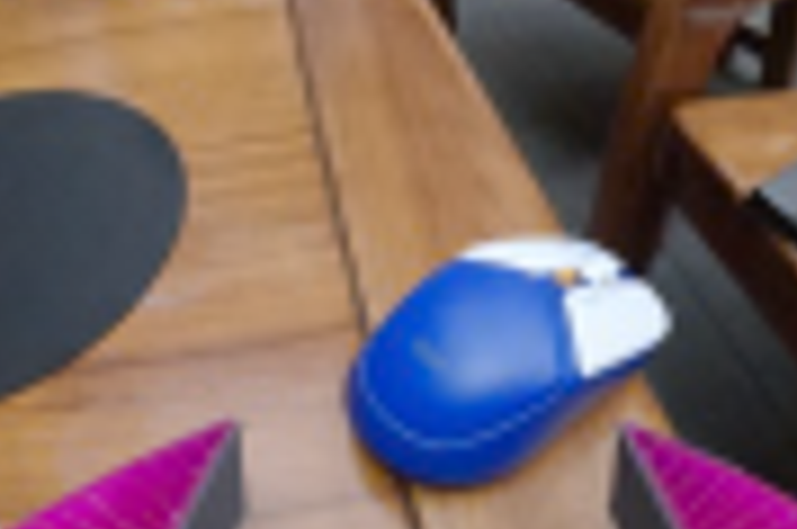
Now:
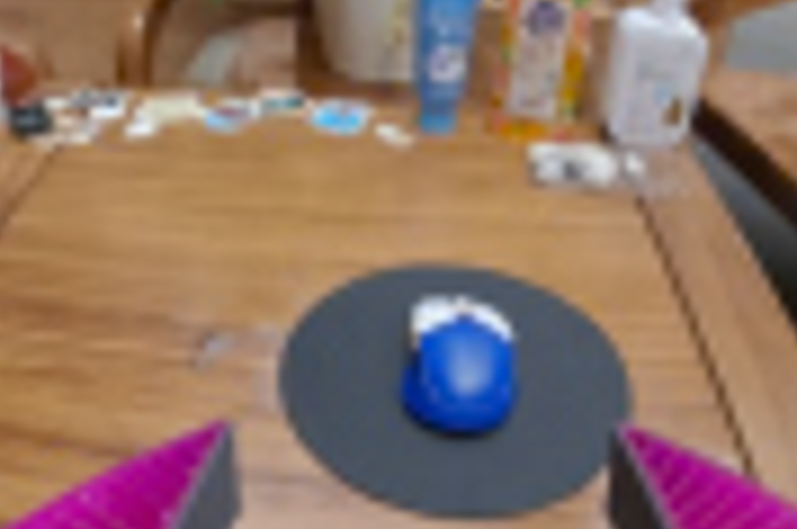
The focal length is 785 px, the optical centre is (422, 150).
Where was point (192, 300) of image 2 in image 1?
out of view
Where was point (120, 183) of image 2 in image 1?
out of view
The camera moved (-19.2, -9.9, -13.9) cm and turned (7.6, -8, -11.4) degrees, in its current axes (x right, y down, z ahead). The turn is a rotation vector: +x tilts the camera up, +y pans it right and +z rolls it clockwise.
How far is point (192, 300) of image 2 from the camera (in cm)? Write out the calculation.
Match in image 1: out of view, so can't triangulate
Depth ≈ 50.5 cm
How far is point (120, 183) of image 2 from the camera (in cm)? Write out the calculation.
Match in image 1: out of view, so can't triangulate
Depth ≈ 61.8 cm
